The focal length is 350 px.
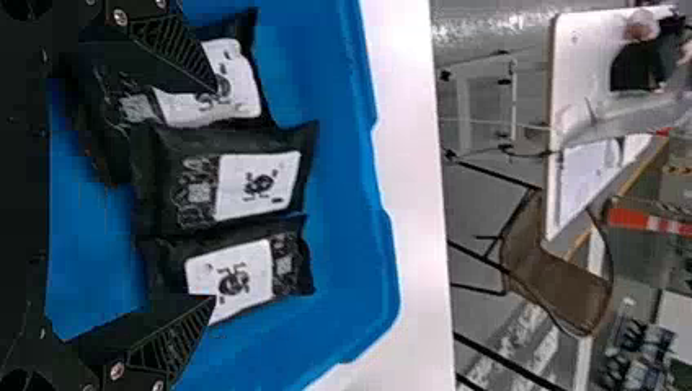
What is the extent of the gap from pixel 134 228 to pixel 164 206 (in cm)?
3.6

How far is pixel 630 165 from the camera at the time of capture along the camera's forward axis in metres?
4.83

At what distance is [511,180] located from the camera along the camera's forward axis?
1765 mm

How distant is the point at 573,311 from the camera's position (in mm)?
1597

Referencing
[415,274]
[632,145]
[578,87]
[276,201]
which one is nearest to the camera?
[276,201]

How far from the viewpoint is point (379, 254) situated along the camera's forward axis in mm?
331

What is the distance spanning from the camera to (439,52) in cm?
170.3

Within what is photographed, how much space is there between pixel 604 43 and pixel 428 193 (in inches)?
37.52

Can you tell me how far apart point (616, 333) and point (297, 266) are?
861.3 cm

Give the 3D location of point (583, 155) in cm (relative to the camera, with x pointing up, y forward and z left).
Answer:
(11.5, 104.2, -70.5)

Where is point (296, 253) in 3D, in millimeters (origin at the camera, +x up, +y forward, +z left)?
(-51, 306, 43)

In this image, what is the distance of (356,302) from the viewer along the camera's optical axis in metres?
0.37

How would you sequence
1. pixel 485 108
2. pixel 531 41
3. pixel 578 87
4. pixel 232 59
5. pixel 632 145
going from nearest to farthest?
pixel 232 59 < pixel 578 87 < pixel 632 145 < pixel 485 108 < pixel 531 41

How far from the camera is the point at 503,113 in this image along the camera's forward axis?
213.1 centimetres

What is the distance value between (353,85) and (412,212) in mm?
238

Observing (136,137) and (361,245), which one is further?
(361,245)

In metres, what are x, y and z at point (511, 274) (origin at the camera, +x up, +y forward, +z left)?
(-0.325, 1.416, -0.665)

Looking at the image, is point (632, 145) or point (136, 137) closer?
point (136, 137)

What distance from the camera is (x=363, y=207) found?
320mm

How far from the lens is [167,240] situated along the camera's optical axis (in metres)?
0.24

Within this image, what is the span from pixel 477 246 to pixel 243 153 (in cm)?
220.8

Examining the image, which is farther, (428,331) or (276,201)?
(428,331)

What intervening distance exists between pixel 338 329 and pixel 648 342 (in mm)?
9078
